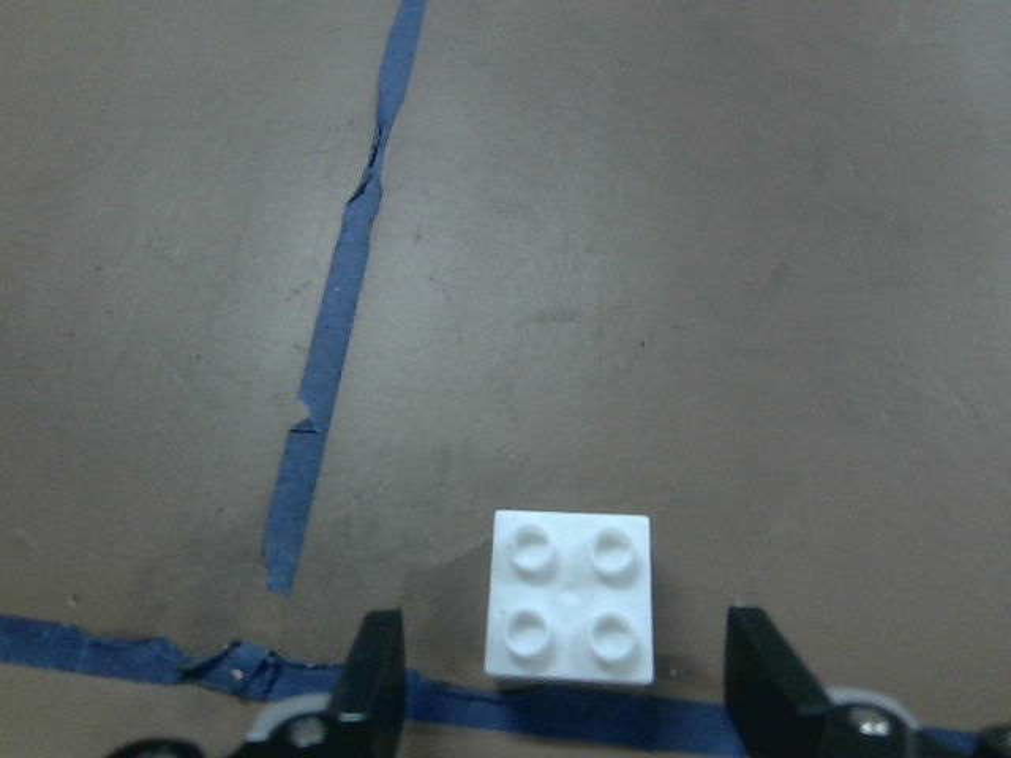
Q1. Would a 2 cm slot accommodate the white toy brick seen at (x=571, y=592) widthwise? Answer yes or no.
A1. no

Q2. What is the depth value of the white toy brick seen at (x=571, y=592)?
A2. approx. 14.2 cm

